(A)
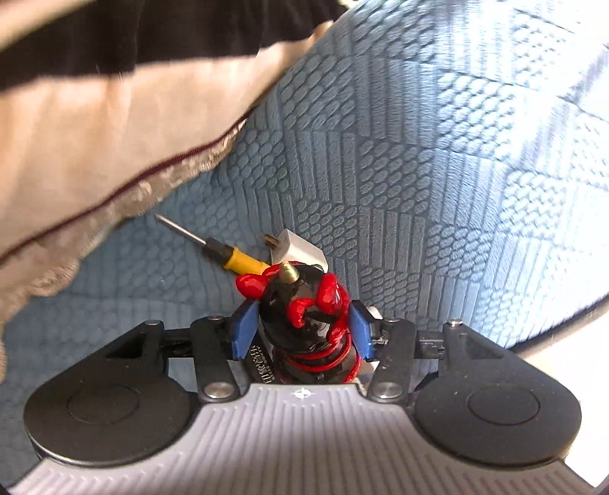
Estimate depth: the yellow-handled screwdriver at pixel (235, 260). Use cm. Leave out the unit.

22.7

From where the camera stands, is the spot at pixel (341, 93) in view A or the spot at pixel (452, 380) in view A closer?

spot at pixel (452, 380) in view A

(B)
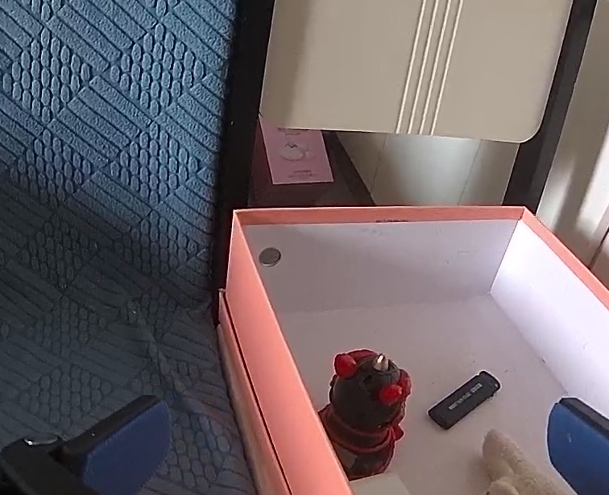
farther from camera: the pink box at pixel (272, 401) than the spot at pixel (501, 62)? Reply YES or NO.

NO

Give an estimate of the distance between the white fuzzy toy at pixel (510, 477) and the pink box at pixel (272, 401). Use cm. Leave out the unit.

19.1

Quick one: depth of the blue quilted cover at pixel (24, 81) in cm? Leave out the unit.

44.0

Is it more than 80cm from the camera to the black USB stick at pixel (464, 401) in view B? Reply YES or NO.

NO

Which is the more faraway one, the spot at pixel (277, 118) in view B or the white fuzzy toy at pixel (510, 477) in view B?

spot at pixel (277, 118) in view B

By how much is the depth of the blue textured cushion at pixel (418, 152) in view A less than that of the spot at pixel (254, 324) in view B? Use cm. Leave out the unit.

24.4

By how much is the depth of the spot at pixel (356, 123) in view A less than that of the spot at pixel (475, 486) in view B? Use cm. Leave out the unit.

24.0

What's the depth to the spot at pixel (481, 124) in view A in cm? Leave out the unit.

16.4

